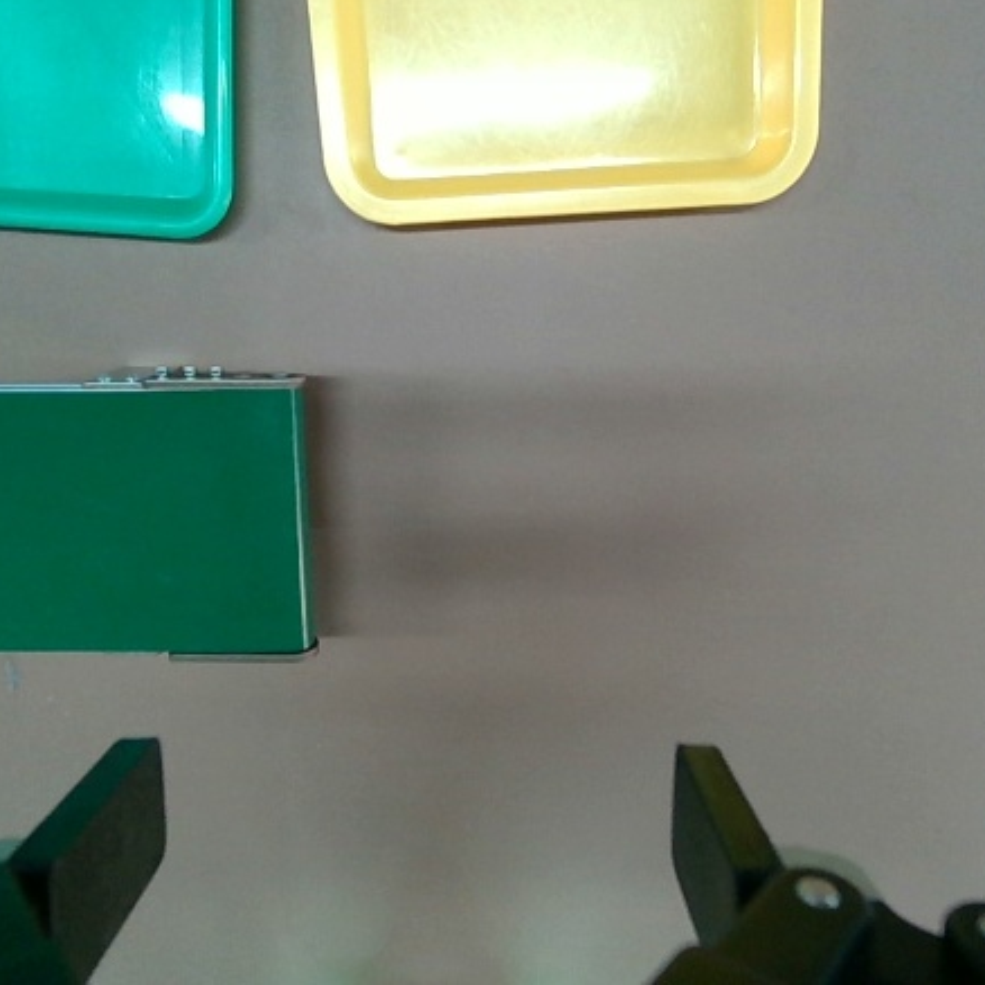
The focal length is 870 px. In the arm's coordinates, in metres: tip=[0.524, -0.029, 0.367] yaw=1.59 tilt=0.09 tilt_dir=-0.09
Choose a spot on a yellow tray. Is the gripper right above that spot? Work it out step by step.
Yellow tray: at (527, 61)
Spot straight below the gripper: (466, 421)
Error right in the picture ≈ 0.036 m
Error up in the picture ≈ 0.201 m
Picture right, in the arm's axes = (cos(yaw), sin(yaw)) = (cos(1.59), sin(1.59)) = (-0.019, 1.000)
Picture up, in the arm's axes = (-sin(yaw), cos(yaw)) = (-1.000, -0.019)
Move = error right × picture right + error up × picture up = 0.036 × (-0.019, 1.000) + 0.201 × (-1.000, -0.019) = (-0.202, 0.032) m
New position = tip + move = (0.524, -0.029) + (-0.202, 0.032) = (0.322, 0.003) m
Length of the move = √((-0.202)² + 0.032²) = 0.205 m
Lined up (within 0.02 m)? 0.205 ≥ 0.02, so no
